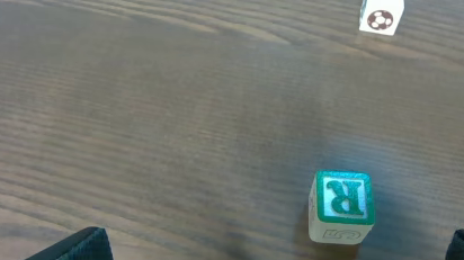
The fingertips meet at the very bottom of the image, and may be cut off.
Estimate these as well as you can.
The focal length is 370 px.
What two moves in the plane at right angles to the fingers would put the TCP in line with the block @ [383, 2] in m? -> right: 0.09m / up: 0.03m
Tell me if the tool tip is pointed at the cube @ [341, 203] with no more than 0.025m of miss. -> no
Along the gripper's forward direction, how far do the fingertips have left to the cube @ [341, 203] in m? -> 0.08m
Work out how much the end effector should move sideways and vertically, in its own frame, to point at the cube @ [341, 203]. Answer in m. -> right: 0.04m / down: 0.05m
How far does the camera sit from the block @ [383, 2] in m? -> 0.30m
